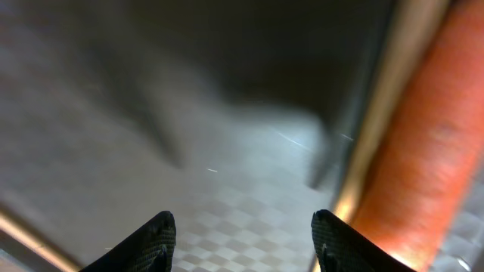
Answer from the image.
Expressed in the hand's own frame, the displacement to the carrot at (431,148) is 0.063 m right, 0.033 m up and 0.000 m back.
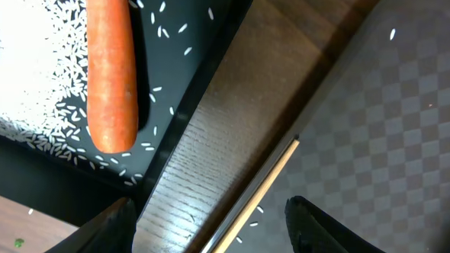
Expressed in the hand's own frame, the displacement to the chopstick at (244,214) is 0.026 m right, 0.078 m down and 0.072 m forward.
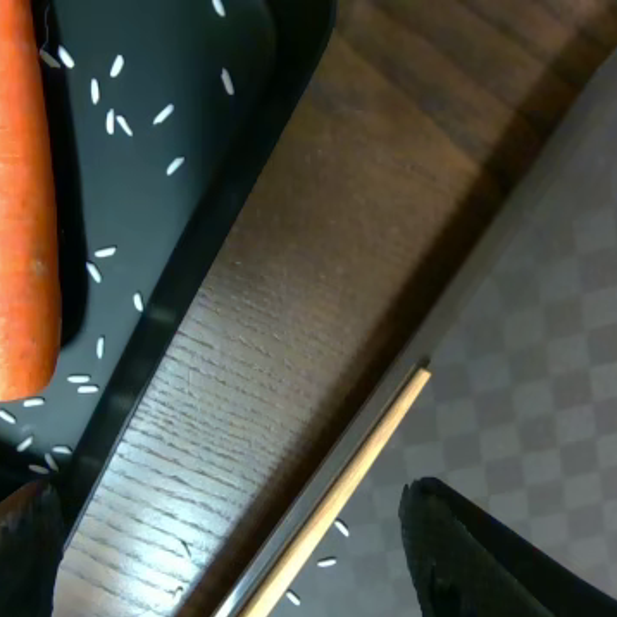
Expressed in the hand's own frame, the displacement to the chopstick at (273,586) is 0.014 m right, 0.099 m down and 0.061 m forward.
